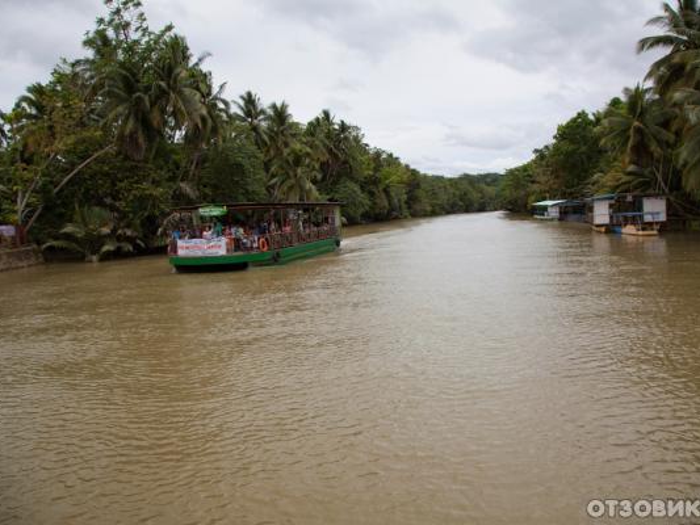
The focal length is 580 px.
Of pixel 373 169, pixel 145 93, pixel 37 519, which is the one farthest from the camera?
pixel 373 169

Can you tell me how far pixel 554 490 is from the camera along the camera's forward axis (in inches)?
172

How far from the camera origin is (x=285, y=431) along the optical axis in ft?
19.1

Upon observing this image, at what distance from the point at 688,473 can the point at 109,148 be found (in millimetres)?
31322

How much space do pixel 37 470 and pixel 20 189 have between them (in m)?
27.5

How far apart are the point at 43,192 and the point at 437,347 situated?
93.3 feet

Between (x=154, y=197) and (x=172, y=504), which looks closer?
(x=172, y=504)

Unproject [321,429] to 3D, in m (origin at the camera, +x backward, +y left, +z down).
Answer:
(-5.81, 0.29, 1.68)

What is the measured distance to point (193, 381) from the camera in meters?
7.74

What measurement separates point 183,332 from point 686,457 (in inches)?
340

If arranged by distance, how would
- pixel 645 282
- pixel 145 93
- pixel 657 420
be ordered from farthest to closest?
pixel 145 93 → pixel 645 282 → pixel 657 420

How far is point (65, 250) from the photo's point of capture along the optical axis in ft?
106

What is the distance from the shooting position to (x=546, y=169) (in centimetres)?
6573

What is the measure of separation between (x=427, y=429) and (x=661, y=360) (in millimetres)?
3851

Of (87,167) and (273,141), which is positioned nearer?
(87,167)

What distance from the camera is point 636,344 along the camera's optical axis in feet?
27.3

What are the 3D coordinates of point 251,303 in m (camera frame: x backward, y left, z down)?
(-13.94, 2.37, 1.00)

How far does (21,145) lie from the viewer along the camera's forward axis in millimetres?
30148

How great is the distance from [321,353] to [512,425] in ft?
12.4

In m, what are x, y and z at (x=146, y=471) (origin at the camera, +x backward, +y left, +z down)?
(-5.10, 1.78, 1.84)

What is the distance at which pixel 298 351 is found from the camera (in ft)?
29.7

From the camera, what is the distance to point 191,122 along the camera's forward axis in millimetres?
31560

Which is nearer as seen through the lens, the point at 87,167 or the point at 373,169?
the point at 87,167
